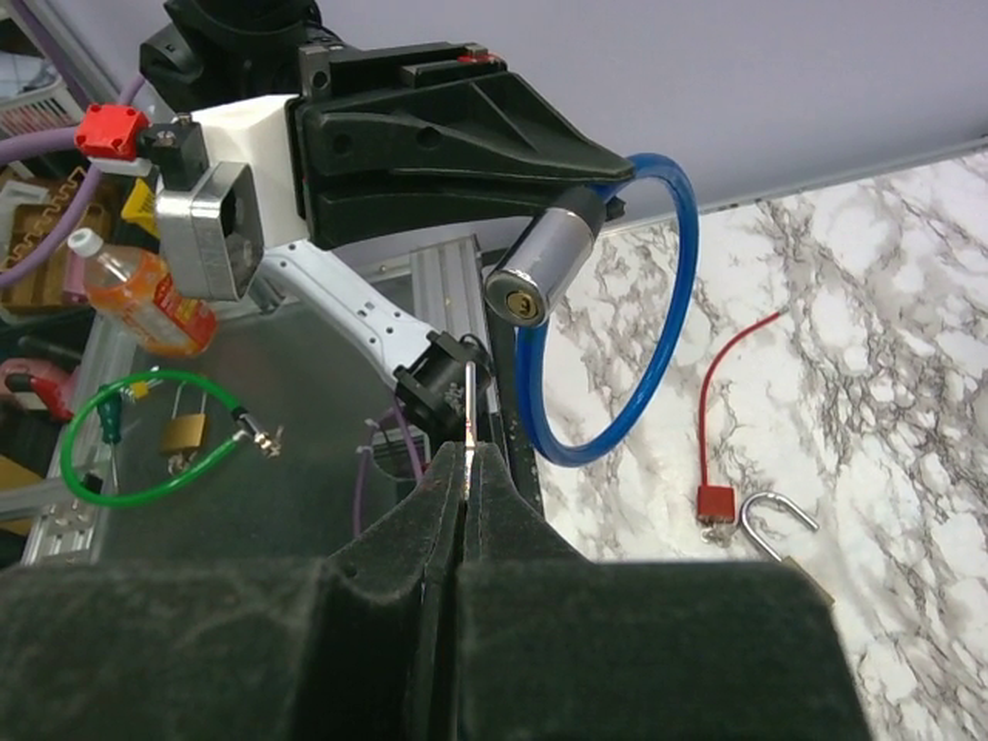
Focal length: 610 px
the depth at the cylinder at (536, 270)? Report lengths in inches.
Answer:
7.7 in
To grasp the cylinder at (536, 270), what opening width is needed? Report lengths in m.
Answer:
0.022 m
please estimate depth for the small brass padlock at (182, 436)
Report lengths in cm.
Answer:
74.2 cm
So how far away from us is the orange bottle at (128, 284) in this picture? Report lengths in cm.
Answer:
70.6 cm
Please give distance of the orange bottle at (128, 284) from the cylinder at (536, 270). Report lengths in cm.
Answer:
68.1 cm
